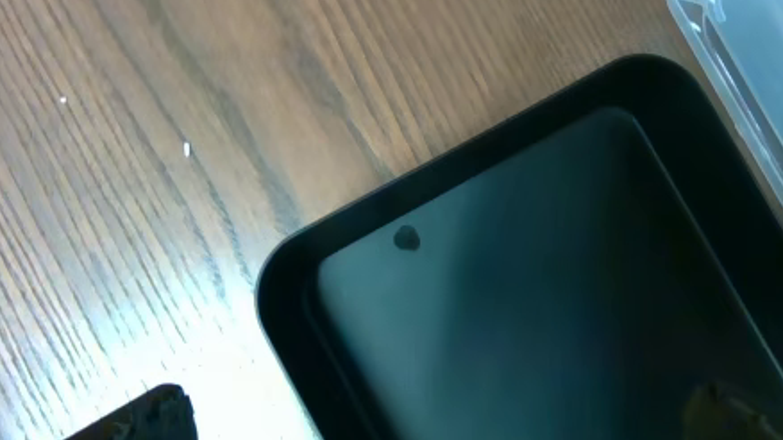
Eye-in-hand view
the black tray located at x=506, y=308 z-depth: 25.3 cm
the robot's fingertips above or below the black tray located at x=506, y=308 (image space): below
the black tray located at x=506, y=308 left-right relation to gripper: right
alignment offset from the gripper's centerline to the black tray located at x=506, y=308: right by 3.1 cm, then down by 7.8 cm
